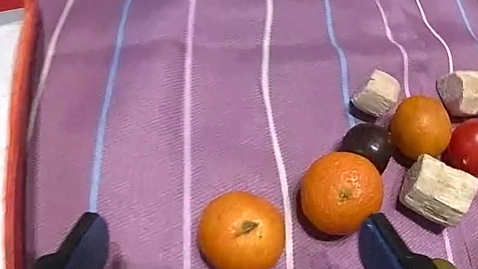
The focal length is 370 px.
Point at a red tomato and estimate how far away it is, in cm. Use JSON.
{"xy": [471, 149], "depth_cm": 16.4}
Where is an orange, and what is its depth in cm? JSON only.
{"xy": [341, 188], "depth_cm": 14.2}
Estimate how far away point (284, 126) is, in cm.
18.6
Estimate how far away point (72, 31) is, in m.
0.206
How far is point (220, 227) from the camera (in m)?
0.134
